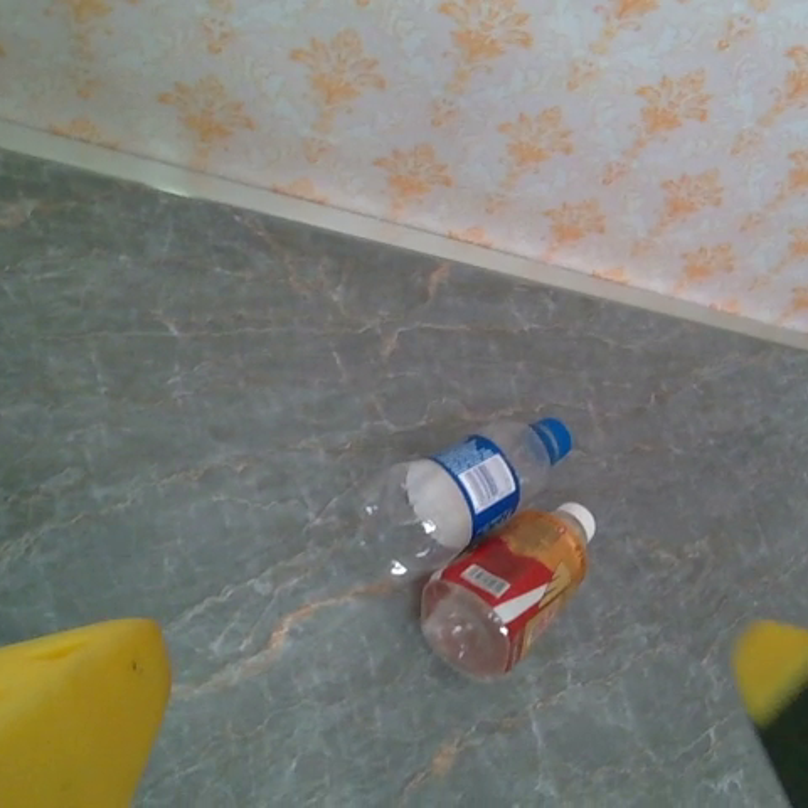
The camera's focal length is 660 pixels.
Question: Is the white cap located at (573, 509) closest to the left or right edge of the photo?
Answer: right

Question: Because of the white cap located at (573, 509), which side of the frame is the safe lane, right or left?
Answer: left

